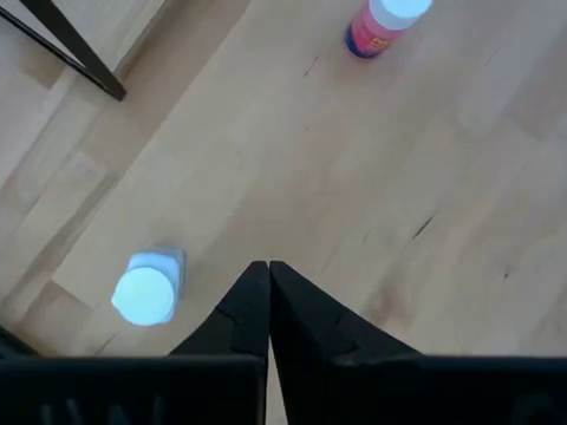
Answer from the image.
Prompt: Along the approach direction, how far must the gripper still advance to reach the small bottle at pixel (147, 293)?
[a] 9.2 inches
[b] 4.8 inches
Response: [b]

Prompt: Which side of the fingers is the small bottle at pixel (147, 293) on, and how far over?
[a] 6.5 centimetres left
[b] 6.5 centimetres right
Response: [a]

